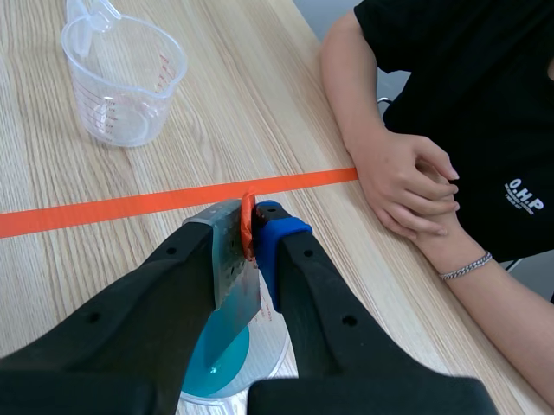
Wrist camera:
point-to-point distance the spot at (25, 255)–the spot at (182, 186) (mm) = 138
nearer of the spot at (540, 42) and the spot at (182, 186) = spot at (182, 186)
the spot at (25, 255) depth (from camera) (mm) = 242
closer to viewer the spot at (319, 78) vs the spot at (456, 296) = spot at (456, 296)
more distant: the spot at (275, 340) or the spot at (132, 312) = spot at (275, 340)
